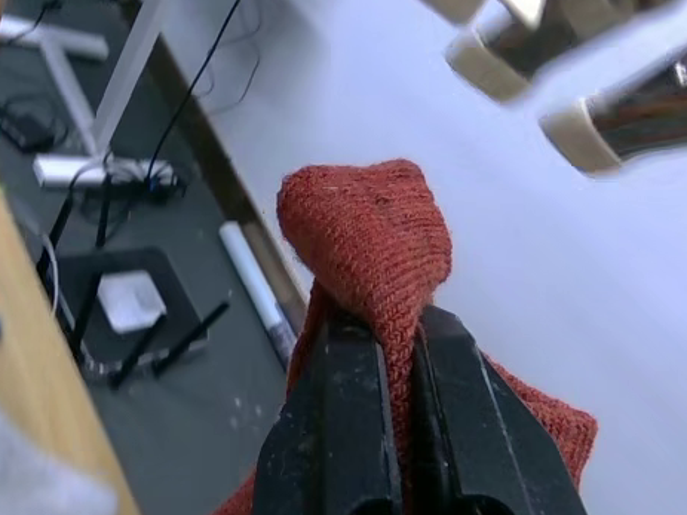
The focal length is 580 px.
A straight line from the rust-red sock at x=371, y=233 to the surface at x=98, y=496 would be 17.5 cm long.
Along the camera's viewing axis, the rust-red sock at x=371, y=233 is 8.8 cm out.
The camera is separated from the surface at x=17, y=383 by 22.2 cm.
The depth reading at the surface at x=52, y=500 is 19.4 cm.
